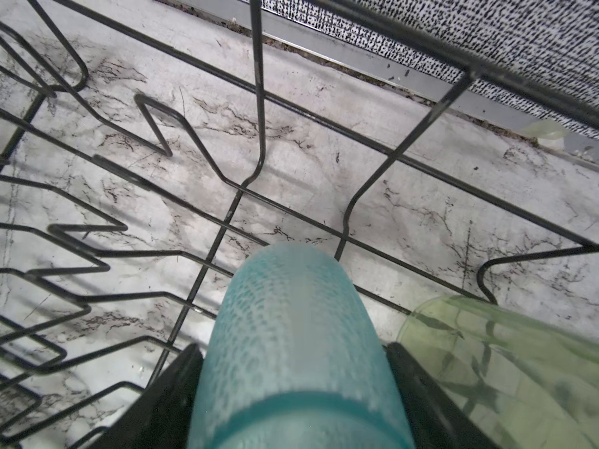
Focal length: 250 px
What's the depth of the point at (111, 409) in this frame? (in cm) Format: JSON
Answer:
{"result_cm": 16.6}
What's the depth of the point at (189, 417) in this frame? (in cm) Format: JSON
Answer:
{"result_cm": 8.1}
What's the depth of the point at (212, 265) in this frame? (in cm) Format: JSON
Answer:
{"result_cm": 17.0}
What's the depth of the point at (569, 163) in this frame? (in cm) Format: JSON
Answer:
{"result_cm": 21.1}
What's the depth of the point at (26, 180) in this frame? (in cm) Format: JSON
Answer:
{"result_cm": 17.6}
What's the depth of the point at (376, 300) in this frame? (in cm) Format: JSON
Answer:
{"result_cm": 18.8}
